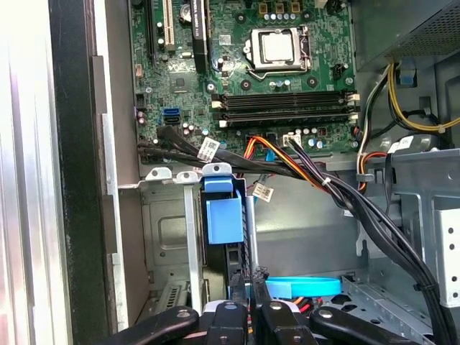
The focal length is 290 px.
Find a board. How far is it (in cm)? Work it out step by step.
Pixel: (169, 83)
Endpoints: (134, 77), (353, 77)
Apparent size = 353 - 134 = 219 px
Physical size ≈ 24.4 cm
Distance = focal length · physical size / apparent size = 290 · 24.4 / 219 = 32.3 cm
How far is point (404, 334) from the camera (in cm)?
21.6
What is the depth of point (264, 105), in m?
0.303
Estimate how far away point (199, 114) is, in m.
0.305
